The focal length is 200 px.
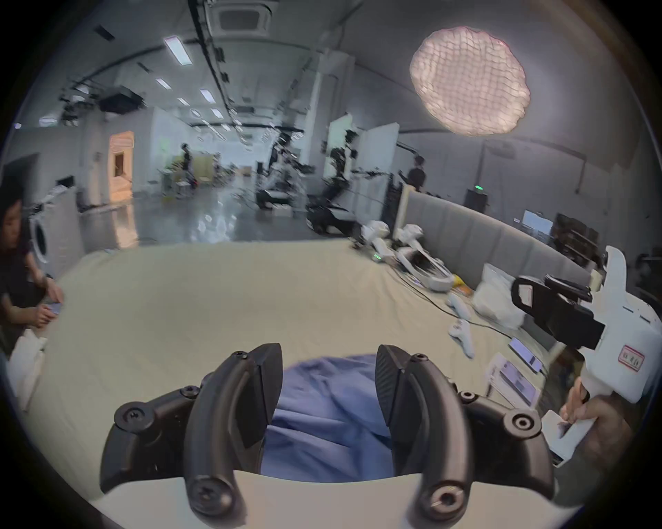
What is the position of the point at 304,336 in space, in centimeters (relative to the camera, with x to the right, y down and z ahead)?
(-6.3, 16.9, 43.9)

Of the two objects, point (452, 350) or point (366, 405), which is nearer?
point (366, 405)

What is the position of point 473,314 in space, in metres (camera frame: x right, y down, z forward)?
(0.548, 0.191, 0.612)

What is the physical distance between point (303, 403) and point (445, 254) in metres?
0.964

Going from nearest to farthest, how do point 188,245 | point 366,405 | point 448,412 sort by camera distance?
point 448,412 < point 366,405 < point 188,245

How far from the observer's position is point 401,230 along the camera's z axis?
1.070 metres

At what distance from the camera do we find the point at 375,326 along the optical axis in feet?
1.671

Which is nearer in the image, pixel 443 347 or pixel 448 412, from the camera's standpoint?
pixel 448 412

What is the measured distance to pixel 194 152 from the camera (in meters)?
4.623

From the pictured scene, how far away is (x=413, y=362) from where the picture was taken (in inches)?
3.02

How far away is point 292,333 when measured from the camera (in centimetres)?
43.9

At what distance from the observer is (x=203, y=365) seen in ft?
0.986

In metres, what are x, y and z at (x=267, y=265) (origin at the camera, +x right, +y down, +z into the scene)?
(-0.244, 0.003, 0.715)

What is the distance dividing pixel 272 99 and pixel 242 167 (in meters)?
2.674

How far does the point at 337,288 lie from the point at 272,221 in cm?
265.9

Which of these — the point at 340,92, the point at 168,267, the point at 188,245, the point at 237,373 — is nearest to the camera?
the point at 237,373

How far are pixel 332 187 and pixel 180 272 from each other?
2410 millimetres

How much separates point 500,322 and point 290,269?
2.791ft

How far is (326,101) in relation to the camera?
4465 millimetres

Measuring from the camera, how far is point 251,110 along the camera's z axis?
4.879 metres

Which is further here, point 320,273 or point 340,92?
point 340,92

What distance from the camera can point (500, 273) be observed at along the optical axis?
0.630 meters

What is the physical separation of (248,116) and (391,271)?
283.31 inches
